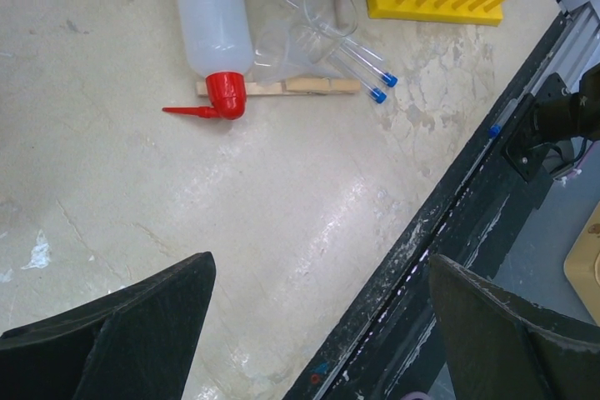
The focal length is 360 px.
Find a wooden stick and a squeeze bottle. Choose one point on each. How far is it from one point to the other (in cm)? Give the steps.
Wooden stick: pixel (295, 87), depth: about 37.4 cm
Squeeze bottle: pixel (214, 18), depth: about 30.6 cm
Offset in the image plane: about 7.2 cm
Depth offset = 37.4 - 30.6 = 6.8 cm
Straight-line distance = sqrt(offset in the image plane^2 + depth offset^2) = sqrt(7.2^2 + 6.8^2) = 9.9 cm
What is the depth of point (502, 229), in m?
0.508
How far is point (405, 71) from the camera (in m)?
0.461
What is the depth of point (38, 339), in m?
0.064
